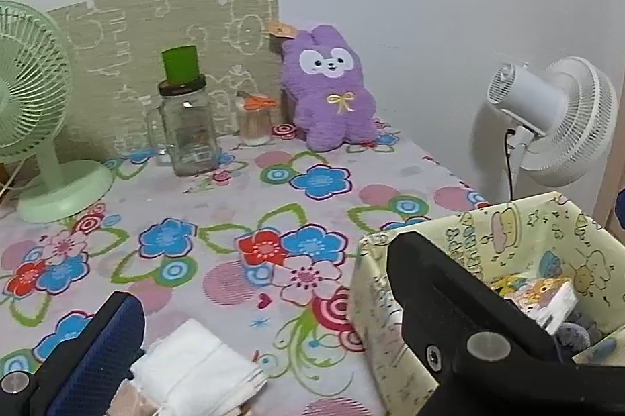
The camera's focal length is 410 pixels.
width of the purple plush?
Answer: roughly 11.5 centimeters
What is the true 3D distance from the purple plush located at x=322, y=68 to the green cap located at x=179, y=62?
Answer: roughly 22.6 centimeters
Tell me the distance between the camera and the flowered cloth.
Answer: roughly 44.4 centimeters
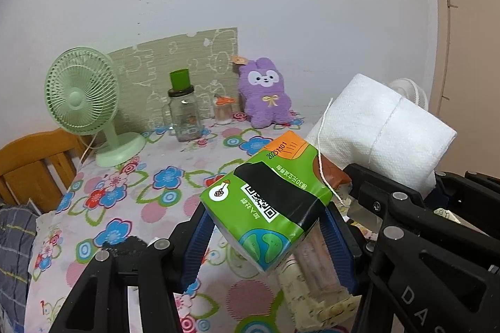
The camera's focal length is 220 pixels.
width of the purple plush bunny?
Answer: roughly 11.7 centimeters
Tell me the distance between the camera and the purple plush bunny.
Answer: roughly 58.7 centimeters
